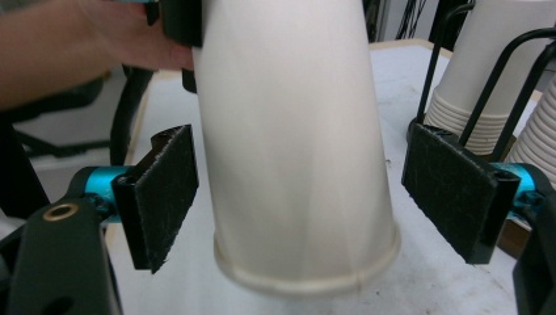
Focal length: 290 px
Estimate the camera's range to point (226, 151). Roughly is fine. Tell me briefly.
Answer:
Point (226, 151) is at a depth of 10cm.
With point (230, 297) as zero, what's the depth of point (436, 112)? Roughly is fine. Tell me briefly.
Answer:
In this image, point (436, 112) is behind point (230, 297) by roughly 9cm.
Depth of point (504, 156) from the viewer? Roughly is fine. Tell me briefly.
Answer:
The range from the camera to point (504, 156) is 26cm.
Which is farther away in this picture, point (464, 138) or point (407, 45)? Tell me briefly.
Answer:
From the camera's viewpoint, the farther of point (464, 138) and point (407, 45) is point (407, 45).
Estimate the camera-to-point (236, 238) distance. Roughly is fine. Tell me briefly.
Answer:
The estimated depth of point (236, 238) from the camera is 11cm.
